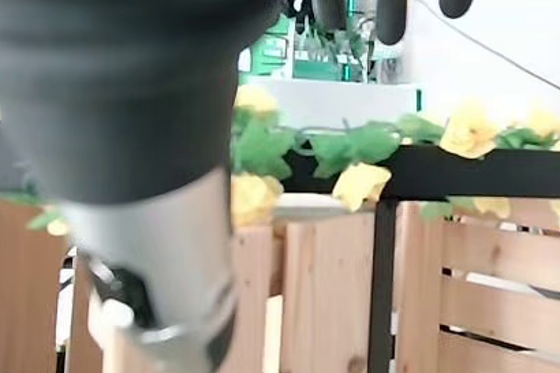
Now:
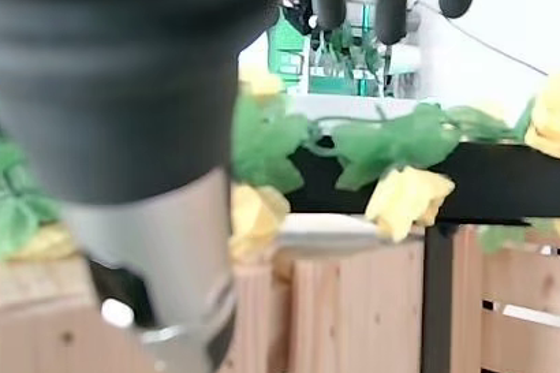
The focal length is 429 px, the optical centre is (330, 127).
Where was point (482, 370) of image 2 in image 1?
[441, 325]
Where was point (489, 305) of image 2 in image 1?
[448, 271]
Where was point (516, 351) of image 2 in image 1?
[469, 309]
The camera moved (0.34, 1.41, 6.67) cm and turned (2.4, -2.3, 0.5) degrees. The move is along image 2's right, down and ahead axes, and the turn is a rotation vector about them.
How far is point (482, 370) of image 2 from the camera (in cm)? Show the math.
In image 1: (441, 325)
Lens distortion: small
Corrected for the turn = (441, 325) rotated by (-2.4, 2.3, -0.5) degrees = (464, 349)
Shift in y = 349 − 370 = -21 px
Pixels from centre = 349 − 127 = 222 px
Depth = (focal length × move down − pixels from centre × move ahead) ÷ shift = (429 × 1.41 − 222 × 6.67) ÷ (-21) = (604.89 − 1480.74) ÷ (-21) = -875.85 ÷ (-21) = 41.7 cm
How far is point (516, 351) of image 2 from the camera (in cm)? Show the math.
In image 1: (469, 309)
Lens distortion: small
Corrected for the turn = (469, 309) rotated by (-2.4, 2.3, -0.5) degrees = (493, 332)
Shift in x = 493 − 516 = -23 px
Pixels from centre = 493 − 330 = 163 px
Depth = (focal length × move right − pixels from centre × move ahead) ÷ shift = (429 × 0.34 − 163 × 6.67) ÷ (-23) = (145.86 − 1087.21) ÷ (-23) = -941.35 ÷ (-23) = 40.9 cm
